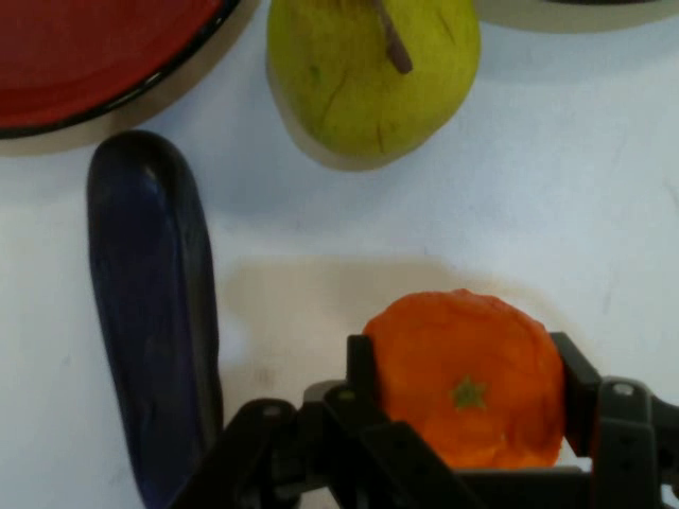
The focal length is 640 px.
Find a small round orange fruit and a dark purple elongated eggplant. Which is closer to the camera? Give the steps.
Small round orange fruit: pixel (467, 375), depth ~ 15.2 cm
Dark purple elongated eggplant: pixel (148, 308), depth ~ 24.2 cm
Comparison: 15.2 < 24.2
Closer: small round orange fruit
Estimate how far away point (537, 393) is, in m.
0.15
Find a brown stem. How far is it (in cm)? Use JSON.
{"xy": [397, 53], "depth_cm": 19.2}
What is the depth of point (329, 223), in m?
0.27
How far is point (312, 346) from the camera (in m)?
0.28
